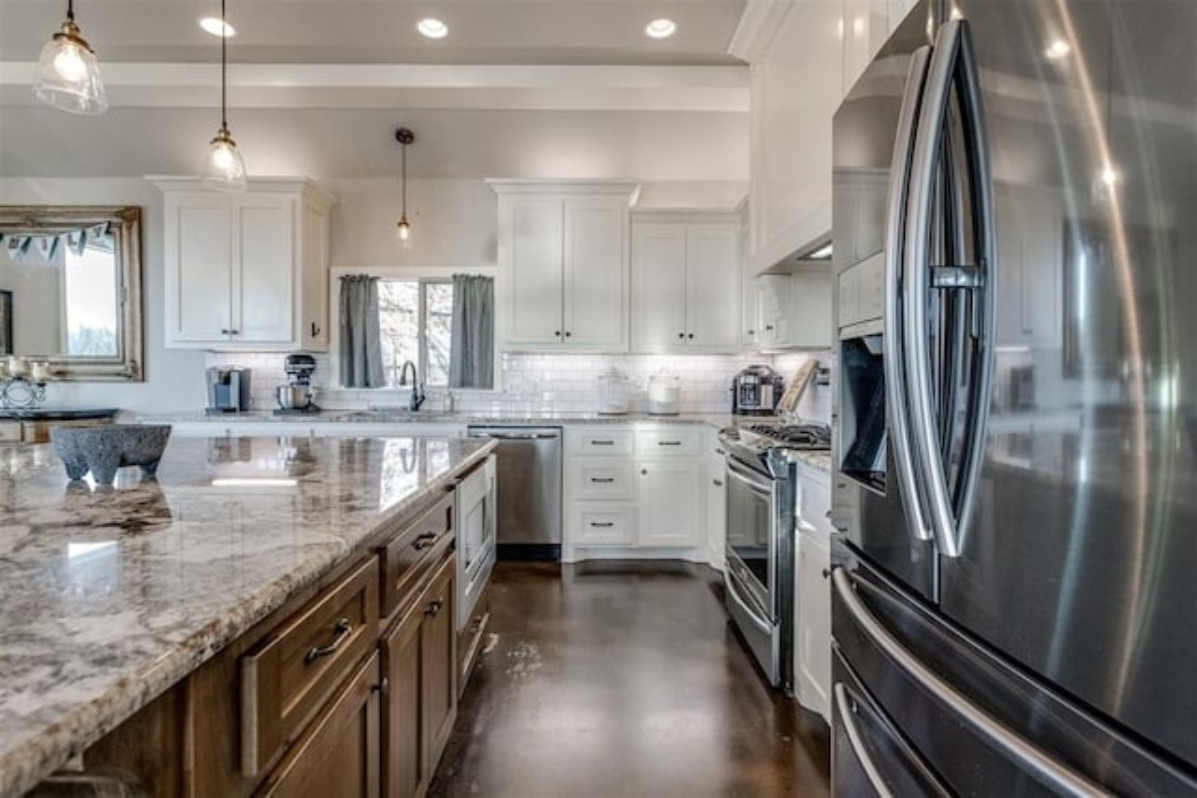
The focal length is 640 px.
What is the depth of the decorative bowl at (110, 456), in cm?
142.8
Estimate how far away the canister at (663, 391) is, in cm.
453.1
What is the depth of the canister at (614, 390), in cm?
459.0
